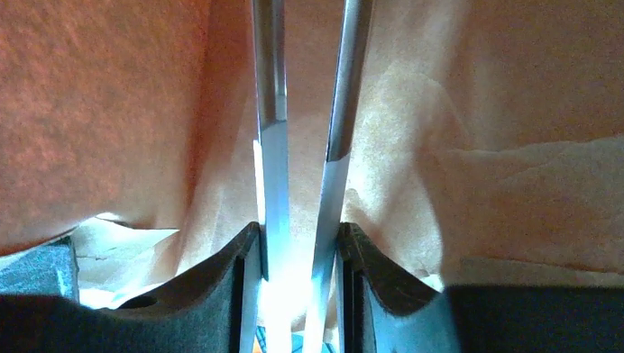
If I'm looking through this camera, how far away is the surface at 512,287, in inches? Approx. 1.4 in.
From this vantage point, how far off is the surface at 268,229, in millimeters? Approx. 129 mm.
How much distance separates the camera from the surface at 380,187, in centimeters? Approx. 20.5 cm.
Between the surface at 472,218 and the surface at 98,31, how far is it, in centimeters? Approx. 15.8 cm.
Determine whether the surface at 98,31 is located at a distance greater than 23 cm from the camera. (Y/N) N.
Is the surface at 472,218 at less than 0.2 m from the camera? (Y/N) Y.
